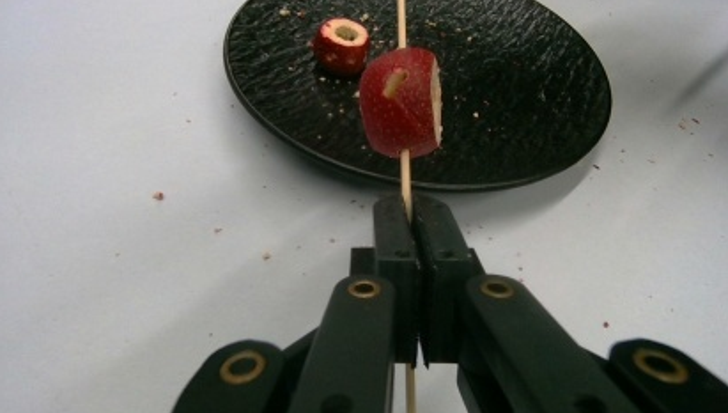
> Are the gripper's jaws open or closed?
Closed on a thin stick
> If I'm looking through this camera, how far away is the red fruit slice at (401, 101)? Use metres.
0.088
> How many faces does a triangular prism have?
A triangular prism has five faces.
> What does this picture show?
A dark gripper holds a thin wooden skewer with a red-skinned piece of food on it, in front of a black plate with another red piece, all over a white surface scattered with crumbs.
